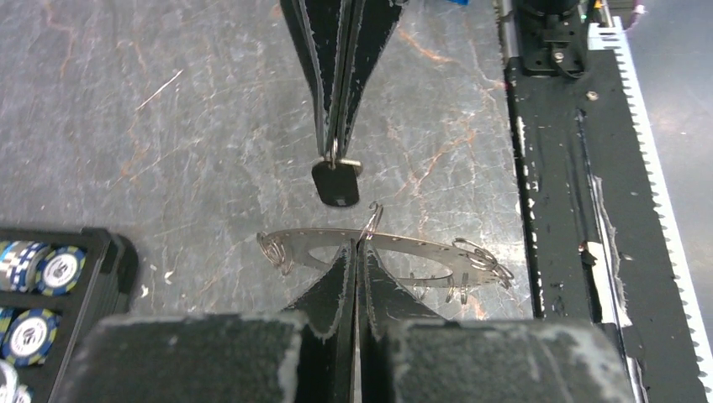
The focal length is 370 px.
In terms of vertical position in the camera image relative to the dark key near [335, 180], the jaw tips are further down.
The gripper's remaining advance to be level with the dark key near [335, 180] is 1.6 in.
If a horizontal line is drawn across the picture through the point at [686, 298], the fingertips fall above it.
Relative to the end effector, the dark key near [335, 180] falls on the left.
